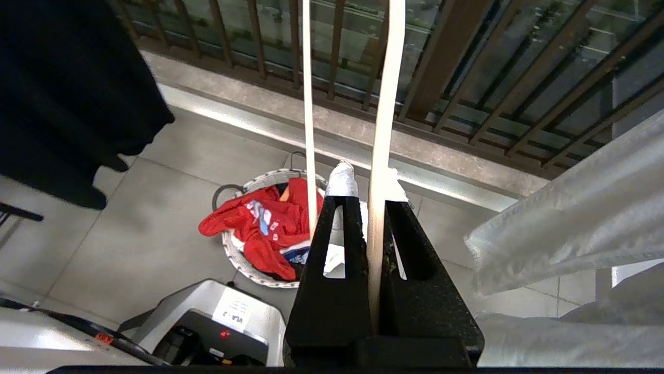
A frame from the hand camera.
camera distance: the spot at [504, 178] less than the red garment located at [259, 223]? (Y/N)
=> N
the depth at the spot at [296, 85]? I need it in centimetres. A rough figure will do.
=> The camera is 116cm from the spot at [296, 85].
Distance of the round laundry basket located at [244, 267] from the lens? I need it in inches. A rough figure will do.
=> Maybe 38in.
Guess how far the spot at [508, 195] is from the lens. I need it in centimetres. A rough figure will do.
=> 113cm, roughly.
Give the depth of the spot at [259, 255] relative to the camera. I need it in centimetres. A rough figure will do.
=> It's 94cm away.
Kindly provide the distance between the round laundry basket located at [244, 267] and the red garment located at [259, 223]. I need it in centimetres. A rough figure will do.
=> The distance is about 15cm.
